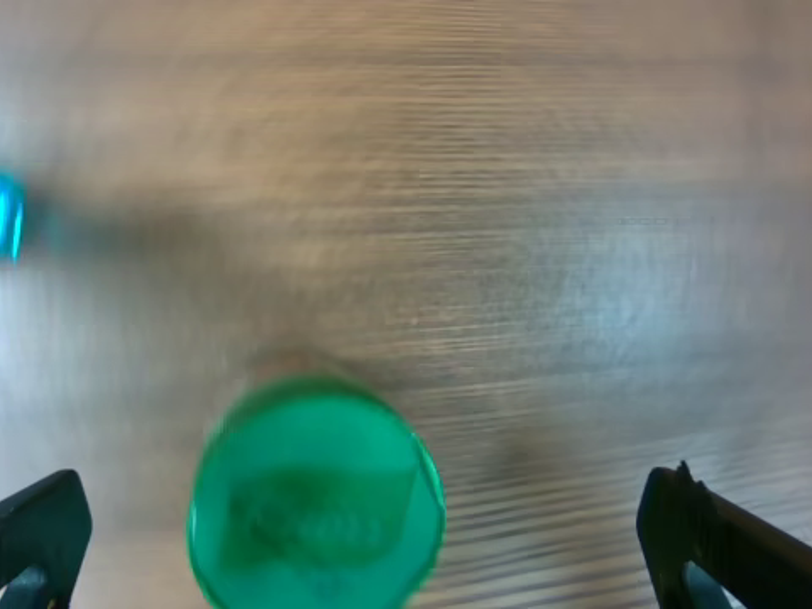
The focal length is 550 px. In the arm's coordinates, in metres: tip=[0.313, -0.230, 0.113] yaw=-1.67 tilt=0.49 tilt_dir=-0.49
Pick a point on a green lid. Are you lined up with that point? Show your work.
Green lid: at (315, 526)
Spot straight below the gripper: (329, 440)
Gap right in the image ≈ -0.003 m
Gap up in the image ≈ -0.021 m
Image right, in the arm's axes = (cos(yaw), sin(yaw)) = (cos(-1.67), sin(-1.67)) = (-0.099, -0.995)
Image up, in the arm's axes = (-sin(yaw), cos(yaw)) = (0.995, -0.099)
Move = gap right × image right + gap up × image up = -0.003 × (-0.099, -0.995) + (-0.021) × (0.995, -0.099) = (-0.021, 0.005) m
Target = tip + move = (0.313, -0.230) + (-0.021, 0.005) = (0.292, -0.225) m
Length of the move = √((-0.021)² + 0.005²) = 0.022 m
Lined up (within 0.02 m)? 0.022 ≥ 0.02, so no
